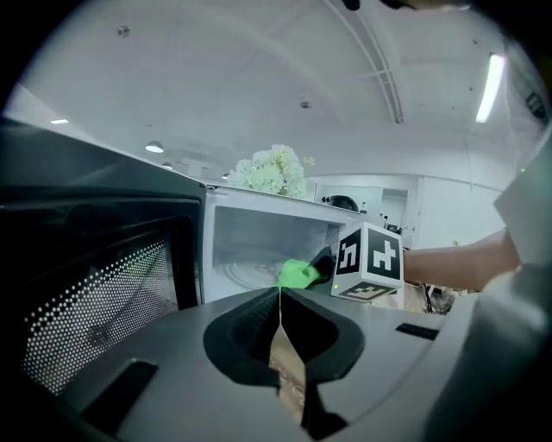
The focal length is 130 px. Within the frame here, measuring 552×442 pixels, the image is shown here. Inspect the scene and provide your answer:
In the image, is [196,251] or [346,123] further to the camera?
[346,123]

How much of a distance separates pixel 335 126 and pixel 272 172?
4.042m

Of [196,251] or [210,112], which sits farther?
[210,112]

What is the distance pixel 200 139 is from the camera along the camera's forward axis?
372.8 cm

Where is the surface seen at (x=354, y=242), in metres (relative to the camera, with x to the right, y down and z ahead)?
(0.091, 0.024, 0.142)

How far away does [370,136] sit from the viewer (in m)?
2.438

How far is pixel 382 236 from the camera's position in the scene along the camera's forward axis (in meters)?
0.126

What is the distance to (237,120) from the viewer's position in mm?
3027

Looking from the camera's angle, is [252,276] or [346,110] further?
[346,110]

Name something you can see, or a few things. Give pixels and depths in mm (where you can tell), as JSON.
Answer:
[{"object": "glass turntable plate", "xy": [246, 271]}, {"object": "cloth", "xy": [298, 274], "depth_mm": 255}]

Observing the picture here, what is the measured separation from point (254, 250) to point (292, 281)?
278mm

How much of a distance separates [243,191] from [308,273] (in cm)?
19.8

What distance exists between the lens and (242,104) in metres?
2.493

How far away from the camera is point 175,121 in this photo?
261.1 centimetres

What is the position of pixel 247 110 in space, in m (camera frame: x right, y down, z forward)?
(-0.763, -2.833, 2.660)

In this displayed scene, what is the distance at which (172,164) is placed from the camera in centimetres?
447.8

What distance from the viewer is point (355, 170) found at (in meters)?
2.832

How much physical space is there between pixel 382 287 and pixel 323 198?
5.735 meters
